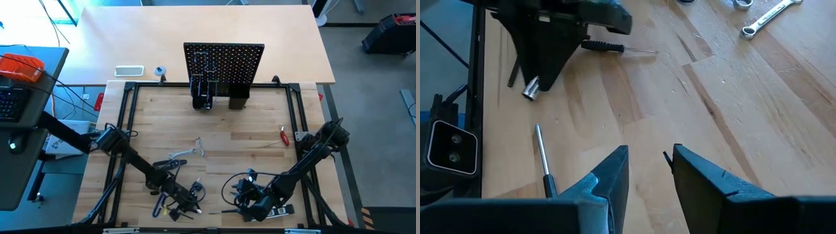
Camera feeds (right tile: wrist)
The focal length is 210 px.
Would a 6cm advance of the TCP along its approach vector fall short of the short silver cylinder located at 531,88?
Yes.
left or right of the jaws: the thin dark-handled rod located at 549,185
left
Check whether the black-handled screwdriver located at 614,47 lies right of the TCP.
No.
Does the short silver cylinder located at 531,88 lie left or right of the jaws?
left
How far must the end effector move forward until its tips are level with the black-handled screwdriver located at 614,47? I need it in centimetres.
17
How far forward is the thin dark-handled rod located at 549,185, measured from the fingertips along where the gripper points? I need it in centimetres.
6
